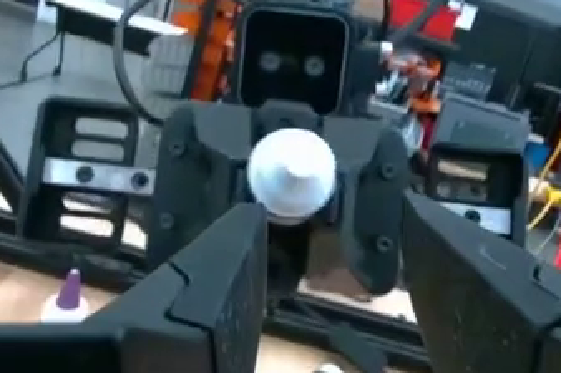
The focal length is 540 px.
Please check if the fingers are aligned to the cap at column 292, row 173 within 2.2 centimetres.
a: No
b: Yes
b

